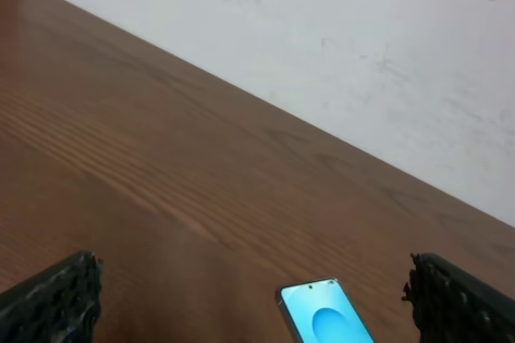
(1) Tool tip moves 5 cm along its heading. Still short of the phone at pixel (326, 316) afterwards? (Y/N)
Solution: Y
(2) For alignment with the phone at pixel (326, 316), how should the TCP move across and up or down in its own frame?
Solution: Move the gripper 6.0 cm to the right and 18.2 cm down.
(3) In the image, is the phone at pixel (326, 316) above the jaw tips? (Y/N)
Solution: N.
